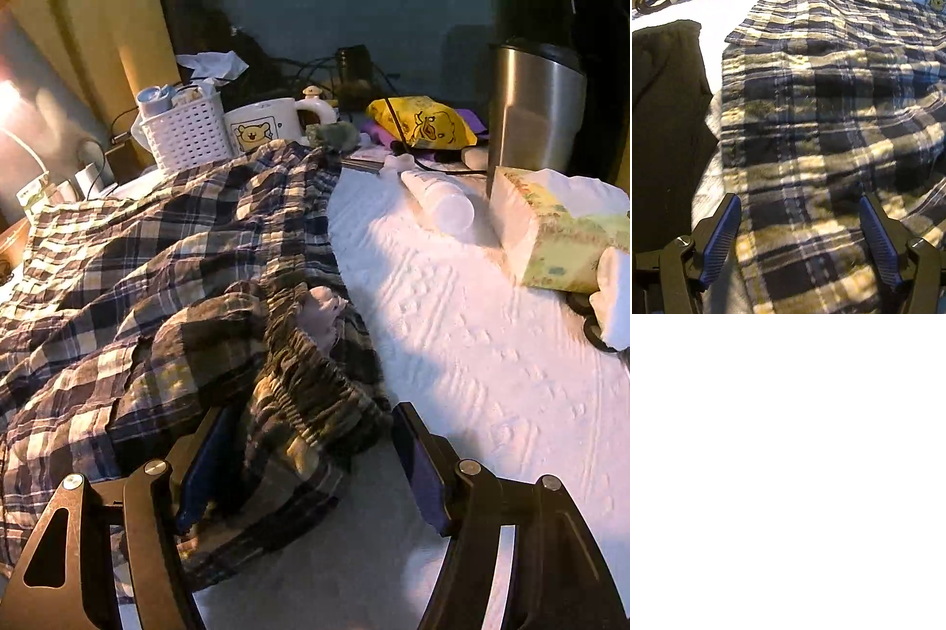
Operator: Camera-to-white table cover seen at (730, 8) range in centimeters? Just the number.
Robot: 25.2
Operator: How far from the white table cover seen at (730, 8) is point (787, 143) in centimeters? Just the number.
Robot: 24.4
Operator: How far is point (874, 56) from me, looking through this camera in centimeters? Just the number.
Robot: 16.0
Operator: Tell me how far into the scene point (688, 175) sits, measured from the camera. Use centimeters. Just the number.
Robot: 12.7
